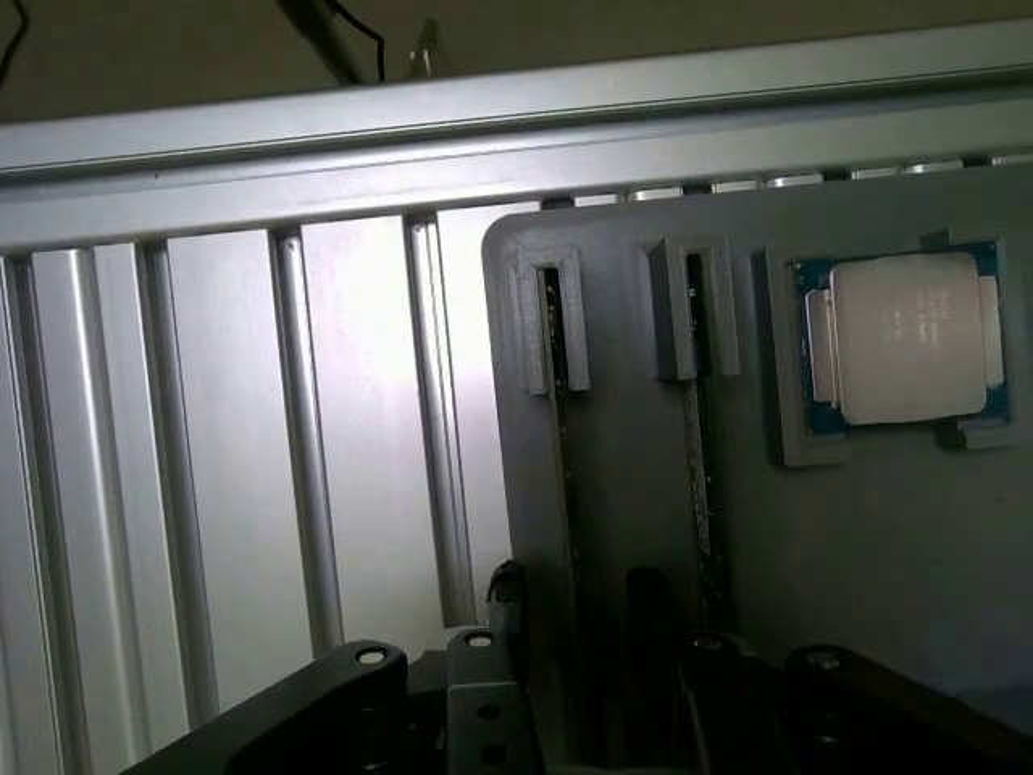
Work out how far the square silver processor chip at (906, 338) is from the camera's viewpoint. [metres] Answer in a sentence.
In camera coordinates, the square silver processor chip at (906, 338) has a depth of 0.159 metres.
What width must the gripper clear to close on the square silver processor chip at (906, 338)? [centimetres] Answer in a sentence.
The width of the square silver processor chip at (906, 338) is 4.9 centimetres.
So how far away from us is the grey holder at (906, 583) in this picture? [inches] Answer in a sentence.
The distance between the lens and the grey holder at (906, 583) is 6.8 inches.
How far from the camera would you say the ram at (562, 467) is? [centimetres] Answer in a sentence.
The camera sees the ram at (562, 467) at a depth of 16.4 centimetres.
